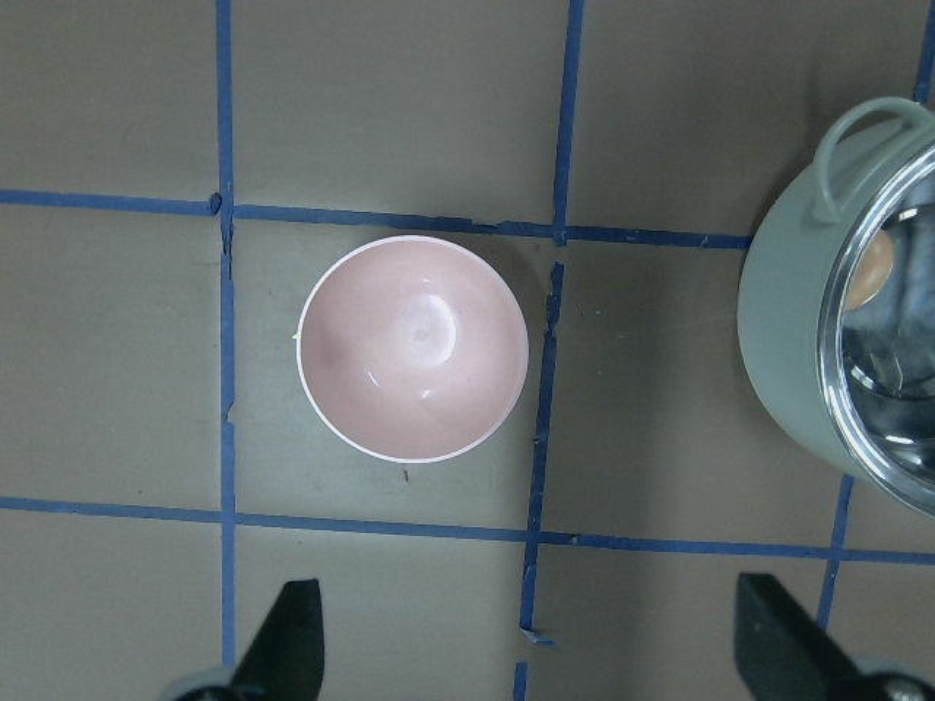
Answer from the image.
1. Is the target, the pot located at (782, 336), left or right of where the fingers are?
right
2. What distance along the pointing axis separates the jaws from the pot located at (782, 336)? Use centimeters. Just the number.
25.4
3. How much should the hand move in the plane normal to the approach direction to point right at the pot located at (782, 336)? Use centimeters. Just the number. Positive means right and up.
17.2, 3.9
